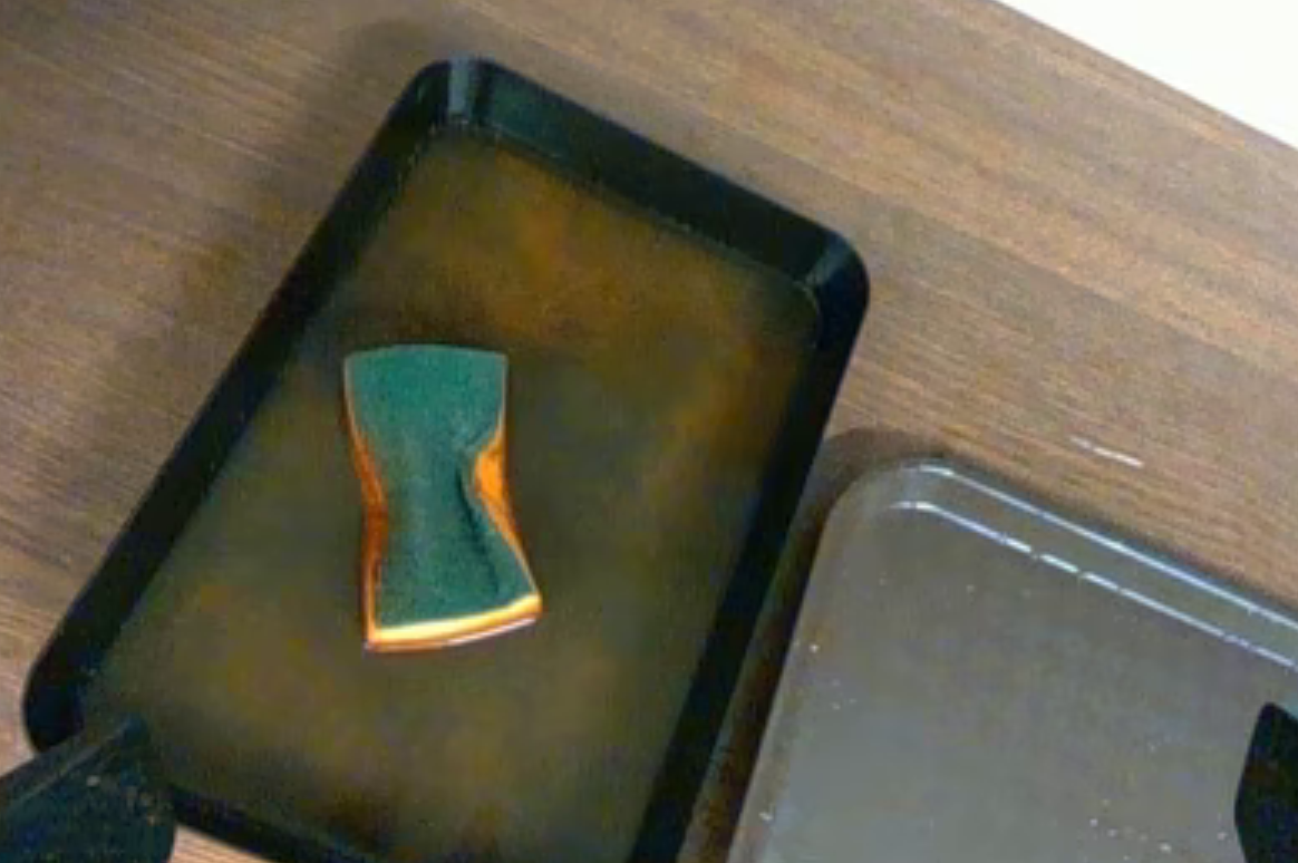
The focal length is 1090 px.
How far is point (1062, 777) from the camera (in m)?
0.410
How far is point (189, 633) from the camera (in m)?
0.340
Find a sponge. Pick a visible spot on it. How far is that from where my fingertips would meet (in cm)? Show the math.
Where the fingertips would meet: at (702, 772), depth: about 9.5 cm
Sponge: at (446, 570), depth: about 34.5 cm
Forward = object depth - fingertip depth = 34.5 - 9.5 = 25.0 cm
Right of the fingertips: about -8.4 cm
Down from the fingertips: about 2.4 cm
Total distance = sqrt(forward^2 + right^2 + down^2) = sqrt(25.0^2 + (-8.4)^2 + 2.4^2) = 26.5 cm
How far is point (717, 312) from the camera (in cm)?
43.9
